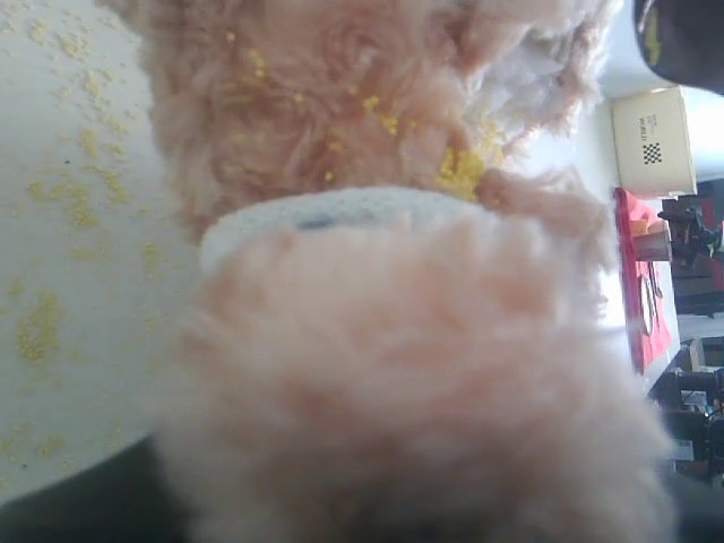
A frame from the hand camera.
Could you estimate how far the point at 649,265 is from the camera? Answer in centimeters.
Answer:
139.5 cm
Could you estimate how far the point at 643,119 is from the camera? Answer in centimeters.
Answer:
125.3 cm
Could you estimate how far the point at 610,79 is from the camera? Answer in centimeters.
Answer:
116.9 cm
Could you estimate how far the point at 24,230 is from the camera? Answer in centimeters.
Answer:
20.4 cm
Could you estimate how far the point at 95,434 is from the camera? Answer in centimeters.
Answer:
21.6 cm
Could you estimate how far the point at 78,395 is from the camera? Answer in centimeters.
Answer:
21.2 cm
